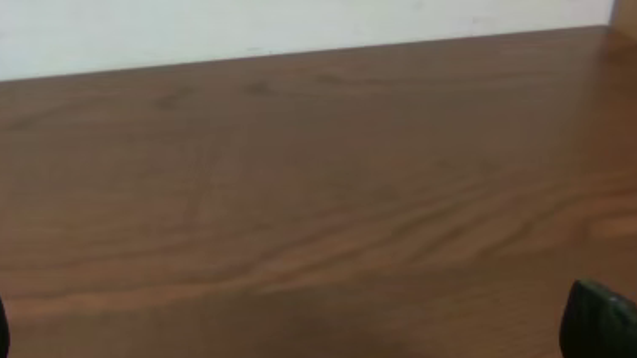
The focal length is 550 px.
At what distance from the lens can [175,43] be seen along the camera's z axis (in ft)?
1.854

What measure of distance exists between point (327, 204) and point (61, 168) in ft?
0.692

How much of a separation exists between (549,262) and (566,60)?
1.087ft

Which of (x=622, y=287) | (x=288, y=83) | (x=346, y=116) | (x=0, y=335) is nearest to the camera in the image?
(x=0, y=335)

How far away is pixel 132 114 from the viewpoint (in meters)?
0.490

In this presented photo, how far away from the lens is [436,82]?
1.794 ft

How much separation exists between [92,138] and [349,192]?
0.227 m

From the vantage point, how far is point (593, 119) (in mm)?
491

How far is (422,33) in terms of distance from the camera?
0.634 metres

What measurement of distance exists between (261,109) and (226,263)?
20.0cm

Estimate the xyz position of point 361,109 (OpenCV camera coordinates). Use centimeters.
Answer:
(3.9, -6.4, 50.2)

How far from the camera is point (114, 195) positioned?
15.46 inches

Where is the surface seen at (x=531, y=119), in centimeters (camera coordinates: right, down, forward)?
(18.4, -5.3, 49.0)

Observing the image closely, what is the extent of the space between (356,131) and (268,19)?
0.626 feet

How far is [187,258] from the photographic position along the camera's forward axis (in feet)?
1.121

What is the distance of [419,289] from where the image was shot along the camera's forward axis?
32.4 cm

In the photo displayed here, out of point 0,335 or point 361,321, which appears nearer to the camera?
point 0,335

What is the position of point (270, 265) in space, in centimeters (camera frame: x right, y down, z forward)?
(-3.0, 5.2, 33.7)

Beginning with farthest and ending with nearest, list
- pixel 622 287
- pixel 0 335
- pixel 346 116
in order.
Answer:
pixel 346 116 > pixel 622 287 > pixel 0 335

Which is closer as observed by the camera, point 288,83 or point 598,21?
point 288,83

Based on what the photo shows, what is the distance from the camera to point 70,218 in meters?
0.371

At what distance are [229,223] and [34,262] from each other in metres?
0.125
